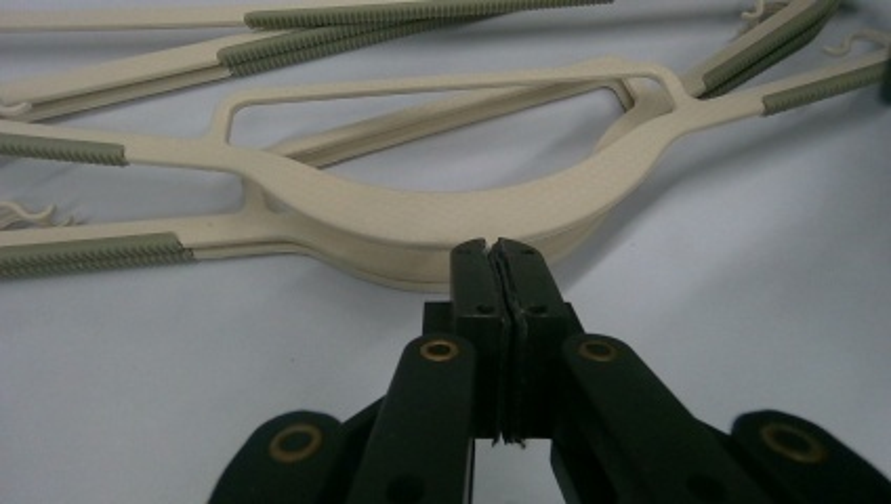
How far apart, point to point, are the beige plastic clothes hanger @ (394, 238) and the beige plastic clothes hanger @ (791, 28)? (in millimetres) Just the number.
191
